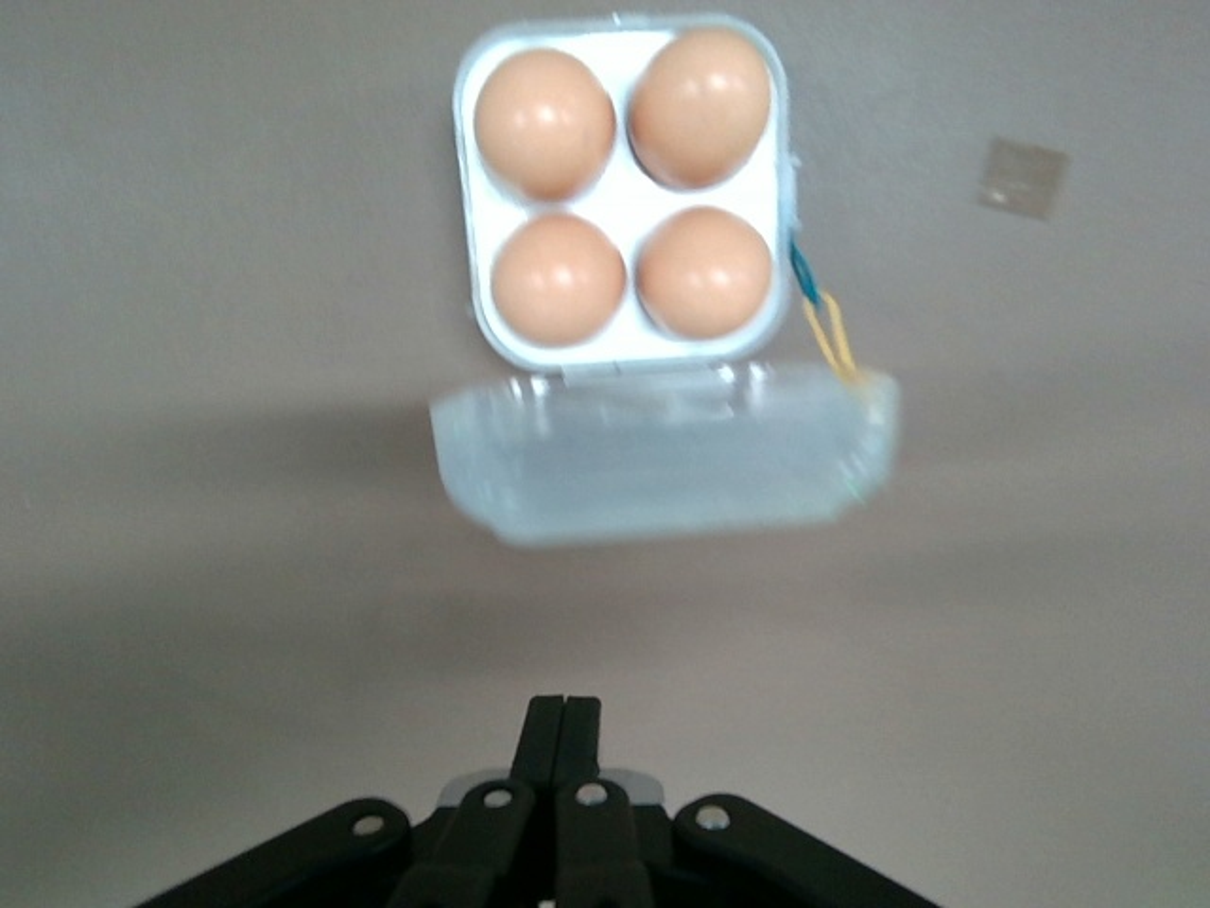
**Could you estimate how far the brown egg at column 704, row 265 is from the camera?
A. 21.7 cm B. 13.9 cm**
A. 21.7 cm

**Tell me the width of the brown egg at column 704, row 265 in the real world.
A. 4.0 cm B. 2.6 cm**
A. 4.0 cm

